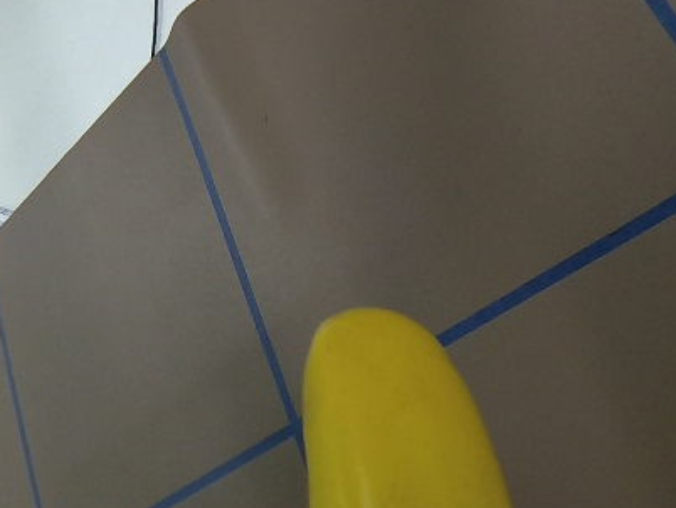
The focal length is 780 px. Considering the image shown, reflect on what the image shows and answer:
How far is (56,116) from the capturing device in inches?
43.50

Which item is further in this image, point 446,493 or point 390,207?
point 390,207

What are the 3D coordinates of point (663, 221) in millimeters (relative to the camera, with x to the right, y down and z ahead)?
(195, -20, 458)

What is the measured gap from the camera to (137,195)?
79.3 cm

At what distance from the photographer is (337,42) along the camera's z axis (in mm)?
628

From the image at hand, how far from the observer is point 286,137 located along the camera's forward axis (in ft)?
2.167

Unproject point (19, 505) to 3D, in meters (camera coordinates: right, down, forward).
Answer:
(-0.363, 0.286, 0.910)

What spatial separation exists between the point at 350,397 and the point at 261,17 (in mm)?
571

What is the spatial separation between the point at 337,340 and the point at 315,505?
3.8 centimetres

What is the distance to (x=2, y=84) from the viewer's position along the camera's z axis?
1.210 metres

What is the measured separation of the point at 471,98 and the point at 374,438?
419 millimetres

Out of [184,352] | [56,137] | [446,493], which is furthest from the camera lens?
[56,137]

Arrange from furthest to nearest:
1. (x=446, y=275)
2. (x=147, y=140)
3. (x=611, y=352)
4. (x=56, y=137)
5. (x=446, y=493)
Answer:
(x=56, y=137), (x=147, y=140), (x=446, y=275), (x=611, y=352), (x=446, y=493)

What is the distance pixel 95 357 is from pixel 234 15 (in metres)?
0.383

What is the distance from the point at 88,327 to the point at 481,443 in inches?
28.83

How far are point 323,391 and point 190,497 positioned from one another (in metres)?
0.586

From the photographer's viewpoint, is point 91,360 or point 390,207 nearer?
point 390,207

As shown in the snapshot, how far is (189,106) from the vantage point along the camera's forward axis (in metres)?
0.746

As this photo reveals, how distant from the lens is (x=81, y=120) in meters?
1.063

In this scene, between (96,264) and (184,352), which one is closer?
(184,352)

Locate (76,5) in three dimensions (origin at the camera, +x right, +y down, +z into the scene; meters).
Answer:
(-0.366, -0.348, 1.086)

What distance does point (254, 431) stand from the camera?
26.44 inches

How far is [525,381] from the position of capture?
512 mm
